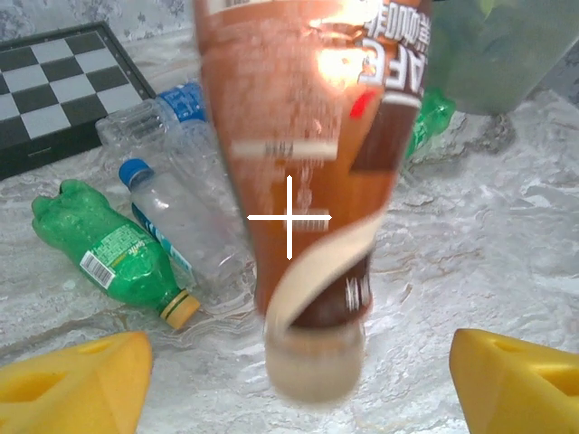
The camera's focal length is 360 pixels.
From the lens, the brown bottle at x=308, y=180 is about 0.082 m away.
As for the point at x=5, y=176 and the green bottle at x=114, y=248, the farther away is the point at x=5, y=176.
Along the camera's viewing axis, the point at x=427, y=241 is 0.396 m out.
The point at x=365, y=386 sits 0.308 m from the camera.
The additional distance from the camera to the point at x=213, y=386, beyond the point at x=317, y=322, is 0.196 m.
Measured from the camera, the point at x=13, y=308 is 0.309 m away.
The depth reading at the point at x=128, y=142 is 0.361 m.
